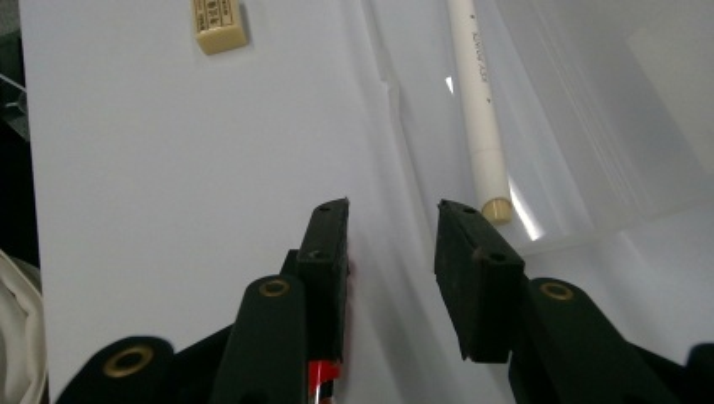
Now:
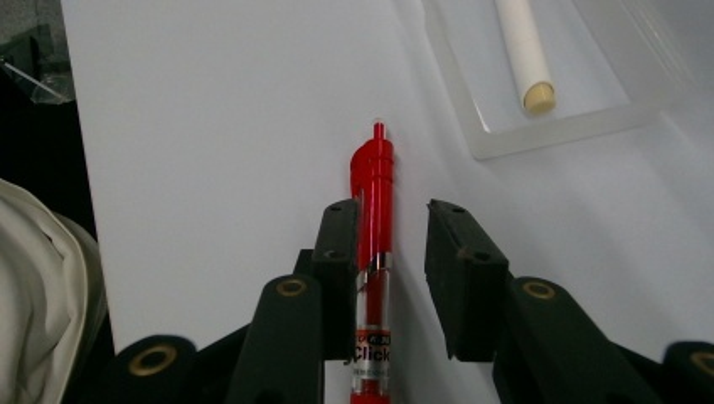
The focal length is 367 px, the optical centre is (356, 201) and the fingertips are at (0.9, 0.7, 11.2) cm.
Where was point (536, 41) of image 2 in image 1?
[496, 151]
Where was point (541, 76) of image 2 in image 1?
[499, 192]
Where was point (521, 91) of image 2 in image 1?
[479, 202]
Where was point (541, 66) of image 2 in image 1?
[499, 180]
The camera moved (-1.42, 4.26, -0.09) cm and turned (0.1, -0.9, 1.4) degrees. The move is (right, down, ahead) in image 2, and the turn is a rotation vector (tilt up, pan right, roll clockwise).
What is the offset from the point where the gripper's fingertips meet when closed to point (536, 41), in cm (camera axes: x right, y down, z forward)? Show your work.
Same point in image 1: (496, 151)
Lens distortion: small
With the camera's turn undone = (496, 151) rotated by (-0.1, 0.9, -1.4) degrees = (501, 148)
Shift in y = 148 - 41 = 107 px
Pixels from centre = 148 - 201 = -53 px
Depth = (focal length * move down - pixels from centre * move ahead) / shift = (367 * 4.26 - (-53) * (-0.09)) / 107 = (1563.42 - 4.77) / 107 = 1558.65 / 107 = 14.6 cm
Right of the camera = (x - centre x) * depth / focal length = (536 - 356) * 14.6 / 367 = 7.2 cm
Down from the camera = (y - centre y) * depth / focal length = (41 - 201) * 14.6 / 367 = -6.4 cm
Offset = (right, down, depth) - fingertips = (7.2, -6.4, 14.6) - (0.9, 0.7, 11.2) = (6.3, -7.1, 3.4) cm
Would the fingertips close on that exact spot? no
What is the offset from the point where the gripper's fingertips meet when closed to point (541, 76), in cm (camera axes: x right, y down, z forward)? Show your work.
Same point in image 1: (499, 192)
Lens distortion: small
With the camera's turn undone = (499, 192) rotated by (-0.1, 0.9, -1.4) degrees = (505, 189)
Shift in y = 189 - 76 = 113 px
Pixels from centre = 189 - 201 = -12 px
Depth = (focal length * move down - pixels from centre * move ahead) / shift = (367 * 4.26 - (-12) * (-0.09)) / 113 = (1563.42 - 1.08) / 113 = 1562.34 / 113 = 13.8 cm
Right of the camera = (x - centre x) * depth / focal length = (541 - 356) * 13.8 / 367 = 7.0 cm
Down from the camera = (y - centre y) * depth / focal length = (76 - 201) * 13.8 / 367 = -4.7 cm
Offset = (right, down, depth) - fingertips = (7.0, -4.7, 13.8) - (0.9, 0.7, 11.2) = (6.1, -5.4, 2.6) cm
Would the fingertips close on that exact spot? no
